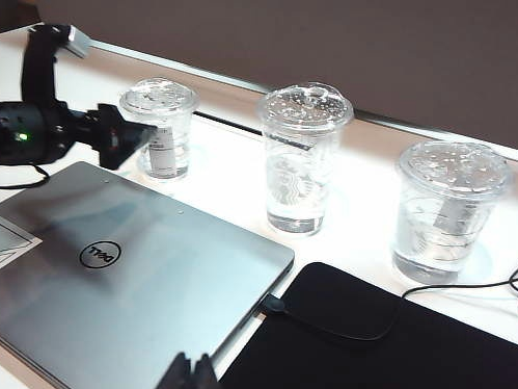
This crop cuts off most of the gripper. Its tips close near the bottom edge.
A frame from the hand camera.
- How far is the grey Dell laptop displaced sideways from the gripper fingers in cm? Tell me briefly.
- 12.9 centimeters left.
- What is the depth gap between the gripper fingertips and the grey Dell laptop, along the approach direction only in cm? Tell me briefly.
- Around 27.3 centimeters forward.
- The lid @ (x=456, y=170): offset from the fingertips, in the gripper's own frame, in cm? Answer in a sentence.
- Move the gripper 19.4 centimeters right, 12.2 centimeters down and 30.8 centimeters forward.
